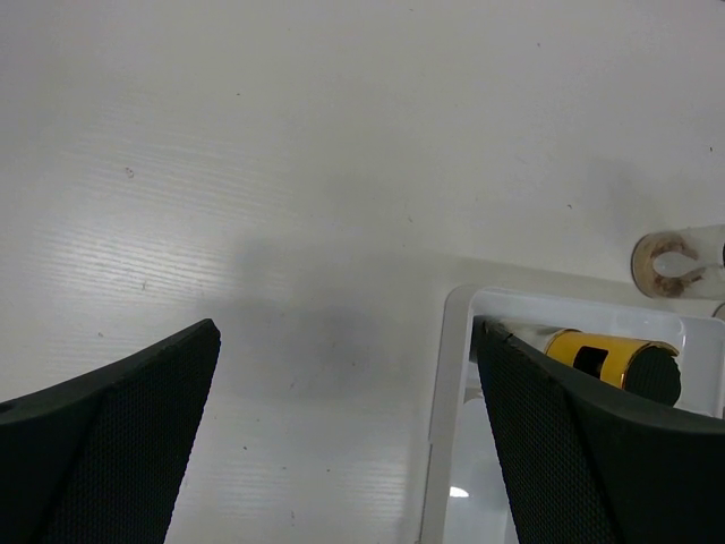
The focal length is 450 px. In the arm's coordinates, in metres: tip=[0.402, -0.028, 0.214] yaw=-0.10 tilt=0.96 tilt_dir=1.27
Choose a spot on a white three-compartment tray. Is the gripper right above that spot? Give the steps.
White three-compartment tray: pixel (467, 510)
Going straight down, the gripper lands at: (283, 311)
Gap right in the image ≈ 0.156 m
Gap up in the image ≈ -0.170 m
Image right, in the arm's axes = (cos(yaw), sin(yaw)) = (cos(-0.10), sin(-0.10)) = (0.995, -0.100)
Image up, in the arm's axes = (-sin(yaw), cos(yaw)) = (0.100, 0.995)
Move = gap right × image right + gap up × image up = 0.156 × (0.995, -0.100) + (-0.170) × (0.100, 0.995) = (0.138, -0.185) m
Goal = tip + move = (0.402, -0.028) + (0.138, -0.185) = (0.540, -0.213) m
Distance to move = √(0.138² + (-0.185)²) = 0.231 m
Lined up (within 0.02 m)? 0.231 ≥ 0.02, so no
